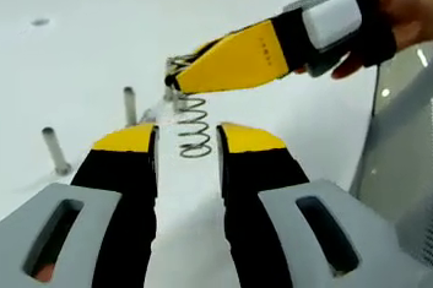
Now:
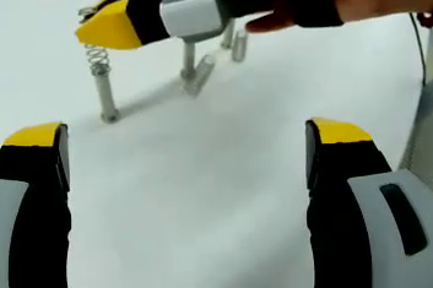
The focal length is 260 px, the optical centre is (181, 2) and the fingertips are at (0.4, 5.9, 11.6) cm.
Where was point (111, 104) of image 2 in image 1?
[62, 160]
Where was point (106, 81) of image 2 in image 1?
[54, 141]
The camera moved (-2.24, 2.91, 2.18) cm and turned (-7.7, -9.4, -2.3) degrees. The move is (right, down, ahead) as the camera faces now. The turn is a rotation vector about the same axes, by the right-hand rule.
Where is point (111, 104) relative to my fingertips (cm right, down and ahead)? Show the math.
Match in image 1: (62, 160)
Lens distortion: too large to triangulate
Estimated depth: about 20.0 cm
Right of the camera: about -5.9 cm
Down from the camera: about 8.6 cm
Offset = (right, down, depth) - fingertips = (-5.9, 8.6, 20.0) - (0.4, 5.9, 11.6) = (-6.3, 2.7, 8.4) cm
Between the fingers? no
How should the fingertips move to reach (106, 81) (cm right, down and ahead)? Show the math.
Match in image 1: (54, 141)
Lens distortion: too large to triangulate
Estimated depth: about 18.7 cm
Right of the camera: about -5.8 cm
Down from the camera: about 6.1 cm
Offset = (right, down, depth) - fingertips = (-5.8, 6.1, 18.7) - (0.4, 5.9, 11.6) = (-6.2, 0.2, 7.1) cm
Between the fingers? no
